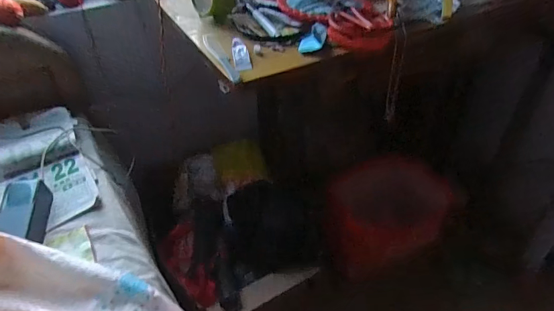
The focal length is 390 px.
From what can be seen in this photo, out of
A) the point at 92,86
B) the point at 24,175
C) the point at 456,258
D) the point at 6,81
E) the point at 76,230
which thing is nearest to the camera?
the point at 76,230

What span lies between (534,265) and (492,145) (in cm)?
33.9

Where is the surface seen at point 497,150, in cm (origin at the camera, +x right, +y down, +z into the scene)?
(62.2, -1.4, 109.7)

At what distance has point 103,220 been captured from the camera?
0.638 m

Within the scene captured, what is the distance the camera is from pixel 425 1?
2.266 feet

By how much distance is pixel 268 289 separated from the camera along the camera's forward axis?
2.921 ft

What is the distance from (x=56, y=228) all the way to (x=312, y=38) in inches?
19.97

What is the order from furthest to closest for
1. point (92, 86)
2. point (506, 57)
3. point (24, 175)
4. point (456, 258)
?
1. point (456, 258)
2. point (506, 57)
3. point (92, 86)
4. point (24, 175)

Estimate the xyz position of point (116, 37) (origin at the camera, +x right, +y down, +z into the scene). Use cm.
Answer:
(-37.0, -27.3, 89.5)

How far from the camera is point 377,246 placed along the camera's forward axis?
1047mm

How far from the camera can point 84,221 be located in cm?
63.4

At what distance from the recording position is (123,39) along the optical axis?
906 mm

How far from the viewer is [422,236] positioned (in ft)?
3.490

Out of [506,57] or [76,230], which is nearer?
[76,230]

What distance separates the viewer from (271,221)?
1.013 metres

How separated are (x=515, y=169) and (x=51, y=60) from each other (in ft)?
3.937

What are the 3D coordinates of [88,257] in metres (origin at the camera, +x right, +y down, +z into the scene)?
(-0.287, 0.155, 0.593)

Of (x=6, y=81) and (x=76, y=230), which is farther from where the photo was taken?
(x=6, y=81)

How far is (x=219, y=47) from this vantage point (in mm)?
631

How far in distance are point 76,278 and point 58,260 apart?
3.6cm

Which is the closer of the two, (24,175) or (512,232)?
(24,175)

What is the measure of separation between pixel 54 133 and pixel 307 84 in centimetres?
58.4

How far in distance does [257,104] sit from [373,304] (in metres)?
0.604
